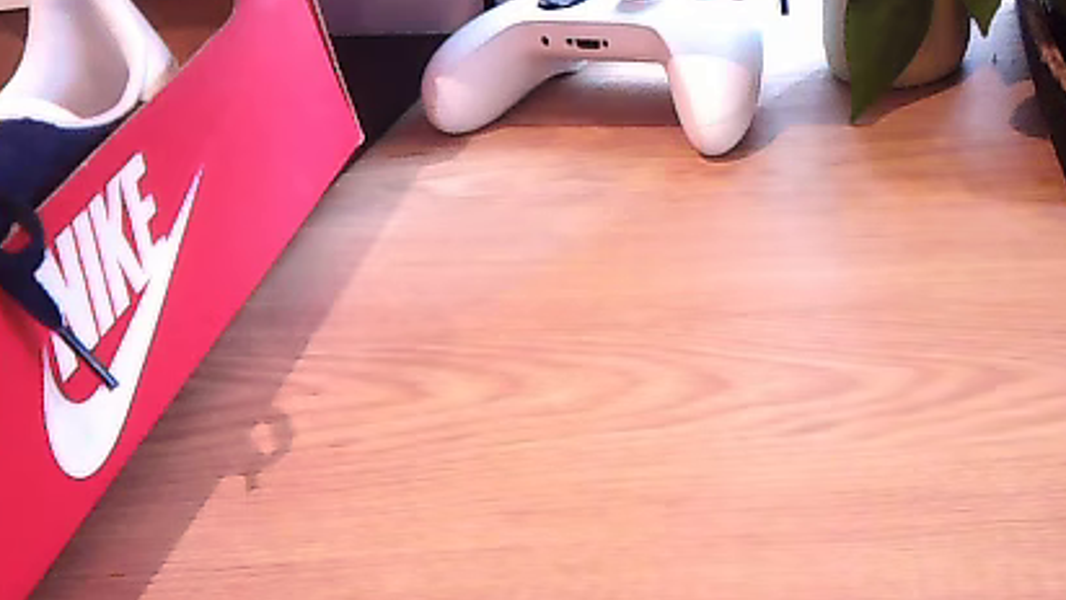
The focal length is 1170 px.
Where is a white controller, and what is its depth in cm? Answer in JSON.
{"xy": [684, 24], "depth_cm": 49.1}
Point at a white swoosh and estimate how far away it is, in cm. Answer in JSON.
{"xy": [81, 428], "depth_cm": 32.6}
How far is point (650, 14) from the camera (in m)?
0.50
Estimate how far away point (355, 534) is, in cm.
33.0
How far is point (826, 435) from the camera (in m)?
0.34
